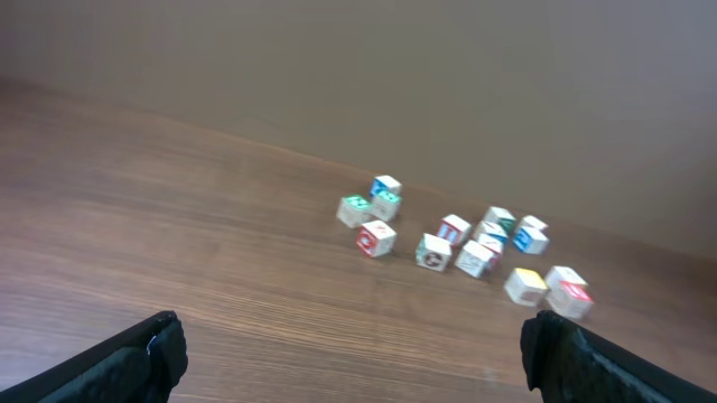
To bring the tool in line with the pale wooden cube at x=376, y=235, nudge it right.
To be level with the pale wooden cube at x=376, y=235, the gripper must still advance 28.2 centimeters.
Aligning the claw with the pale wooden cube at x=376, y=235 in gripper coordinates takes 2.1 centimeters to the right and 14.3 centimeters down.
